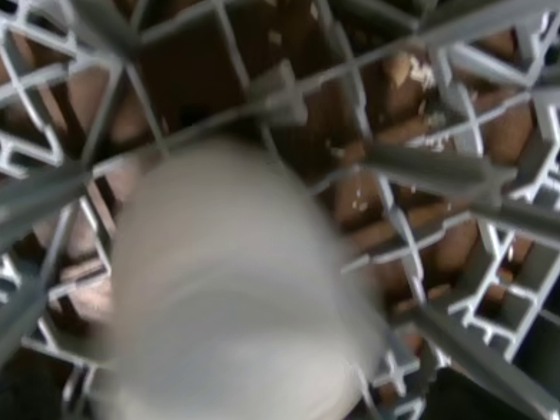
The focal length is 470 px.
the small white cup at [232, 310] ahead of fingertips along the gripper's pointing direction: 0.014 meters
gripper aim correction toward the small white cup at [232, 310]: left 0.001 meters / up 0.009 meters
